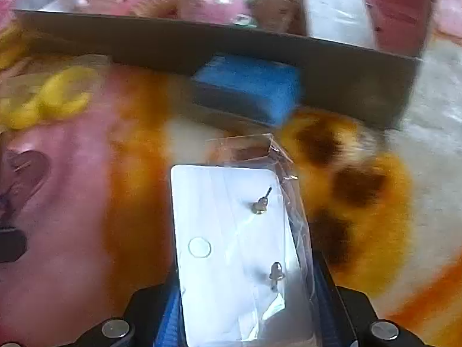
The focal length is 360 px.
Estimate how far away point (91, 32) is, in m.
0.20
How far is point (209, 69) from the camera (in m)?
0.16
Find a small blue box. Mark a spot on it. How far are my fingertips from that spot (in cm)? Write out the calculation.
Where the fingertips would meet: pixel (251, 270), depth ≈ 12.9 cm
Small blue box: pixel (257, 90), depth ≈ 14.8 cm
Forward = object depth - fingertip depth = 14.8 - 12.9 = 1.9 cm
Right of the fingertips ≈ 0.2 cm
Down from the fingertips ≈ -7.0 cm
Total distance = √(forward² + right² + down²) = √(1.9² + 0.2² + (-7.0)²) = 7.3 cm
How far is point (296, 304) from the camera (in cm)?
9.7
